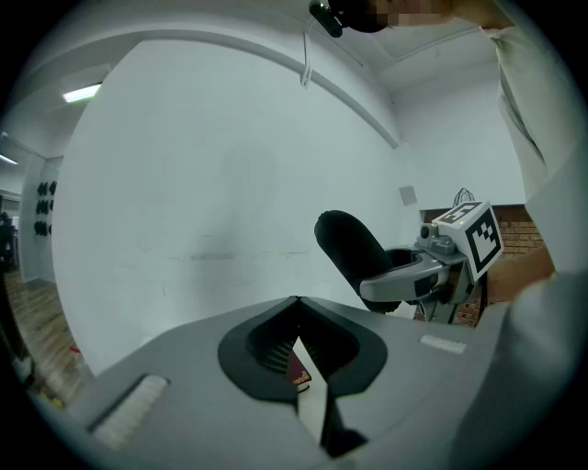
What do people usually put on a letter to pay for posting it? A postage stamp
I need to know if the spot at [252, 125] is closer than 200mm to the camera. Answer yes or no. no
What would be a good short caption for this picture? Gripper's view of a bright white room
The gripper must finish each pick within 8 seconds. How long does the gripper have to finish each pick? 8 seconds
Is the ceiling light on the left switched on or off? On
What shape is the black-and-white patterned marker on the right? It is a square.
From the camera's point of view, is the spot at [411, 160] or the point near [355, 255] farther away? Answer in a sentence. Ranking the point near [355, 255] and the spot at [411, 160] by depth, the farther comes out as the spot at [411, 160].
